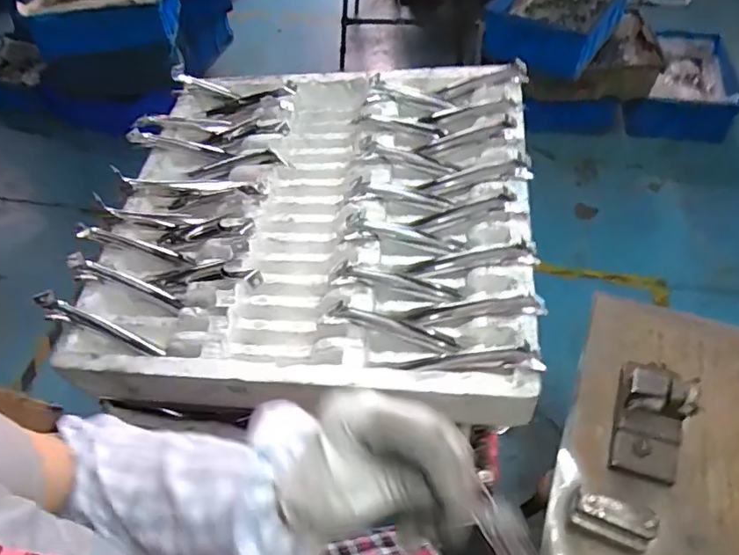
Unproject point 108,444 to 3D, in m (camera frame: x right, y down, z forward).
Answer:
(-0.200, 0.128, 0.401)

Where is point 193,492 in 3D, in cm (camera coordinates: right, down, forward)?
(-11.5, 14.1, 34.4)

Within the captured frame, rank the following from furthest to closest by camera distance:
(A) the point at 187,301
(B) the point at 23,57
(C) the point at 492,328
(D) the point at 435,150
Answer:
(B) the point at 23,57, (D) the point at 435,150, (A) the point at 187,301, (C) the point at 492,328

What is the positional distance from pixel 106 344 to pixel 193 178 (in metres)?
0.287

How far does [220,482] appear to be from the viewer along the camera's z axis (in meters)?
0.339

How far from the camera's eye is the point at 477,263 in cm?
62.5

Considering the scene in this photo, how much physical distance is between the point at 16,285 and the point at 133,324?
1277 millimetres

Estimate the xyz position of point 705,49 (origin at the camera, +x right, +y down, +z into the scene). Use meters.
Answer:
(1.283, -0.868, 2.124)

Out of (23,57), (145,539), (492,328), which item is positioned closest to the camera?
(145,539)

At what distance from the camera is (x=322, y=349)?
588 millimetres

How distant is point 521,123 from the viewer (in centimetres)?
76.3

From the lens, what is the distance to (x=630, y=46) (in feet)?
6.335

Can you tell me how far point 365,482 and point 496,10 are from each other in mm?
1746

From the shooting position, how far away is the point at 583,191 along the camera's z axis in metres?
1.726

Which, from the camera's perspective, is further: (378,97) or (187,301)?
(378,97)

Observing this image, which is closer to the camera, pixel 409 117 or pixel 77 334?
pixel 77 334

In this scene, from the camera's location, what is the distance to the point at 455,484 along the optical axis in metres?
0.242

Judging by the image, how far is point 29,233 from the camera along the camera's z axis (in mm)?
1717

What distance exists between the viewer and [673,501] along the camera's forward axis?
54.7 cm

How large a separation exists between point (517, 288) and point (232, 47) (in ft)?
7.099

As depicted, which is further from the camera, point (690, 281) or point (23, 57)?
point (23, 57)

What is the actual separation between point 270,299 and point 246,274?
0.042 metres

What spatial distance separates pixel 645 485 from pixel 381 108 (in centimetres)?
58.7
